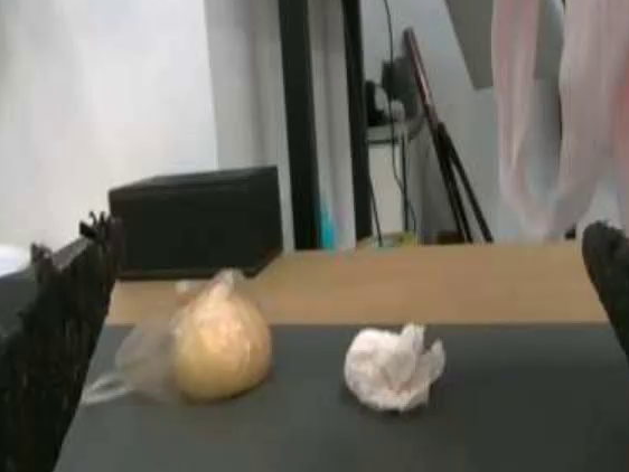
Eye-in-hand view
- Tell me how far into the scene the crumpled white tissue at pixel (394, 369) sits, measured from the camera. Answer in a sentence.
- It's about 0.348 metres away.
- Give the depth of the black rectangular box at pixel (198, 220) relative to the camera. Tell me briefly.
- Somewhere near 0.669 metres.
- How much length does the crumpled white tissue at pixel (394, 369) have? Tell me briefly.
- 0.069 metres or so.
